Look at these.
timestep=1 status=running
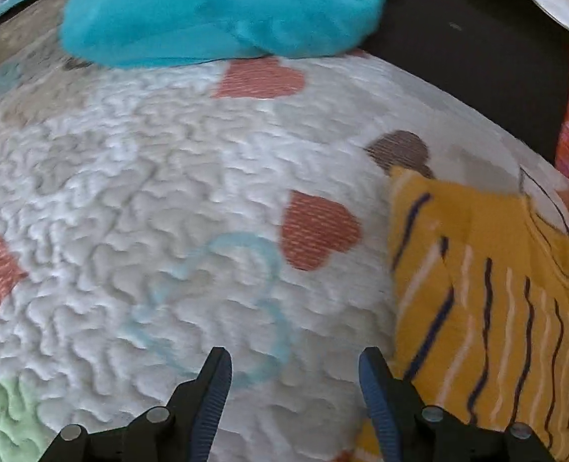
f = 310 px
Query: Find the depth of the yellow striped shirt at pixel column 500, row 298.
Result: 16.7 cm
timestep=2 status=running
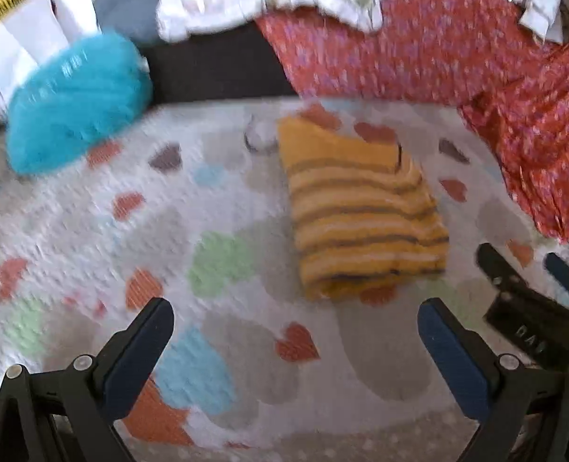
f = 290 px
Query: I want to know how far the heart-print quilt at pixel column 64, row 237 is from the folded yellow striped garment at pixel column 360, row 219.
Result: 45.0 cm
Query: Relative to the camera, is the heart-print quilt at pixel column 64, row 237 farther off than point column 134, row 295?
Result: Yes
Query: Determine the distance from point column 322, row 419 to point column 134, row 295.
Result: 25.8 cm
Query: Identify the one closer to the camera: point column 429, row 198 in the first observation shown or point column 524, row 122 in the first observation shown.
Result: Point column 429, row 198 in the first observation shown
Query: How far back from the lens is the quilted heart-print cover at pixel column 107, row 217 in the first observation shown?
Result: 18.2 cm
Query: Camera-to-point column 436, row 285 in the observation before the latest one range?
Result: 15.6 cm
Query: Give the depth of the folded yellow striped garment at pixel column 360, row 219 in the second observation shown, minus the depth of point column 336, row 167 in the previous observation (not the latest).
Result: 8.0 cm
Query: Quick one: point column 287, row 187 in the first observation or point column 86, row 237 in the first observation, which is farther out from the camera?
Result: Point column 287, row 187 in the first observation
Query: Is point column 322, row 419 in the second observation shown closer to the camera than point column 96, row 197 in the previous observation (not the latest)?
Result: No
